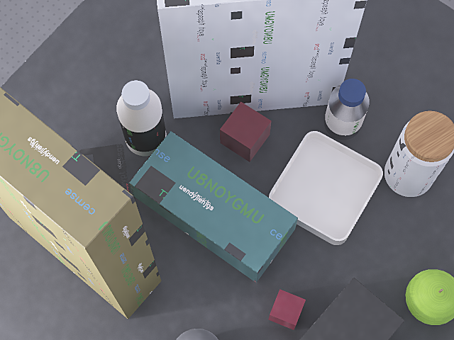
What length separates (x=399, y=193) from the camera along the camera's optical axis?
1.05 meters

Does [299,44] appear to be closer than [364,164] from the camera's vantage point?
Yes

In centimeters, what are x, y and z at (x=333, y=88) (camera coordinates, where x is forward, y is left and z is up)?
(105.0, -12.7, 9.7)

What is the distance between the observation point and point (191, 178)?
1.01 metres

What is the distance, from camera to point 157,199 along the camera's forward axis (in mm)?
999

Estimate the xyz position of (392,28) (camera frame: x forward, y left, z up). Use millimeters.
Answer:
(1131, -214, 183)

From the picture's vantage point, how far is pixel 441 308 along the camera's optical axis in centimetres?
95.4

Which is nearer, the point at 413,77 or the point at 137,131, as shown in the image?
the point at 137,131

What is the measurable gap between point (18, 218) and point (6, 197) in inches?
4.84

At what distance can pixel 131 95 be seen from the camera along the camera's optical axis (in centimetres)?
95.7

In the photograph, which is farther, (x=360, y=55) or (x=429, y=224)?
(x=360, y=55)

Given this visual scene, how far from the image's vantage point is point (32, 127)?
0.74 metres

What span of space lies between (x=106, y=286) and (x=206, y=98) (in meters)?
0.29

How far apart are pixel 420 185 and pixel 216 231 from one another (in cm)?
24.0

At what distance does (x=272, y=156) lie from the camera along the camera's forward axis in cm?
107.1

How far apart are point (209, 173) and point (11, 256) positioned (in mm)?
253

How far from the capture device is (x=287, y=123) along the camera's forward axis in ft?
3.56
